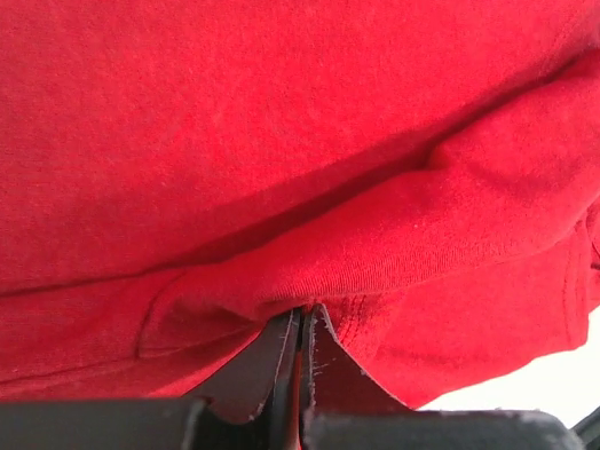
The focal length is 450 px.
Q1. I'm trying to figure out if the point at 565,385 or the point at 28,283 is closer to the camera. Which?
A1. the point at 28,283

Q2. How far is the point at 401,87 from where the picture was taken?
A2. 0.15 metres

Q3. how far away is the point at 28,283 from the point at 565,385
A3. 0.34 metres

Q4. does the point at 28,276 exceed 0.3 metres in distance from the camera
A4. no

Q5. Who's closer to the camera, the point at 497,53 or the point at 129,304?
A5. the point at 129,304

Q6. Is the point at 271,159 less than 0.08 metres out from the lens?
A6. no

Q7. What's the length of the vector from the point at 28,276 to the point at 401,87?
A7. 0.12 metres

